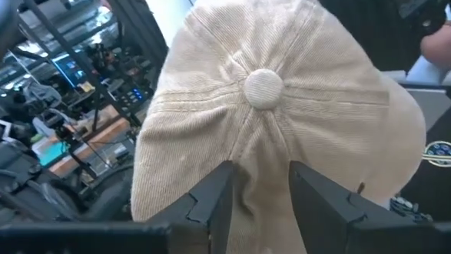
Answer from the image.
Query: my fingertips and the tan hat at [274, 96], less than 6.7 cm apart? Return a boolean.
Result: true
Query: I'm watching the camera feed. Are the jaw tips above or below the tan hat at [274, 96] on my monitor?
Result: below
